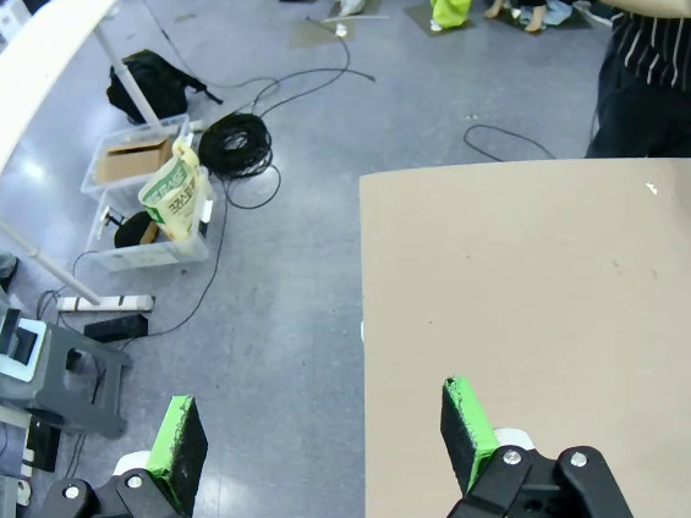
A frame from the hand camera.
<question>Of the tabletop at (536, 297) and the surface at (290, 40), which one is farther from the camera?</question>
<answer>That would be the surface at (290, 40).</answer>
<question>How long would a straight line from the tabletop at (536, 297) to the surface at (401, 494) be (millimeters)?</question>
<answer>About 267 mm.</answer>
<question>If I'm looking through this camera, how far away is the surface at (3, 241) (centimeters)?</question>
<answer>It's roughly 214.8 cm from the lens.</answer>
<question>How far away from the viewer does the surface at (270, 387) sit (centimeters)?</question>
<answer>141.4 cm from the camera.</answer>
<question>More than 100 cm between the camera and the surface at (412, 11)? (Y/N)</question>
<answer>Y.</answer>
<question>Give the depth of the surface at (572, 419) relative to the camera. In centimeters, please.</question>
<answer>Roughly 40.6 cm from the viewpoint.</answer>
